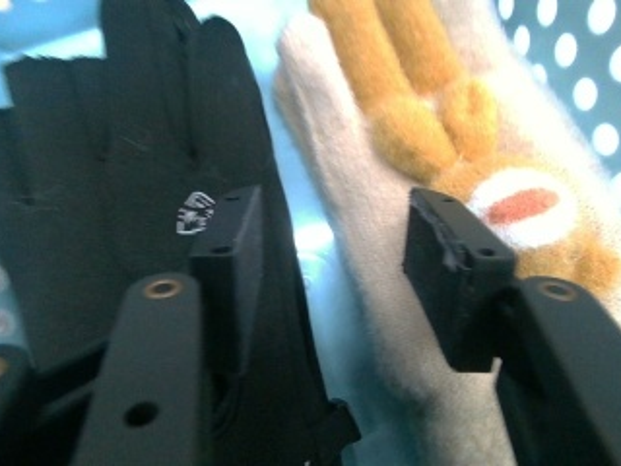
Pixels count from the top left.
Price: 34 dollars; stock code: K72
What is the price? 34 dollars
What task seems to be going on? Picking up soft fabric items
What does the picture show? A close view of a black glove and a fuzzy cream item with an orange animal design, with dark gripper parts in front.
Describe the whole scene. A black glove with a small white logo lies on the left, next to a fuzzy cream fabric item with an orange animal design on the right. They rest on a light blue surface, with a dotted pattern in the upper right corner. Dark gripper parts reach in from the bottom of the view.
I'm trying to tell which is farther from the camera, point (342,105) or point (280,84). I think point (280,84).
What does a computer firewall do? It monitors network traffic and blocks connections that its rules don't allow.
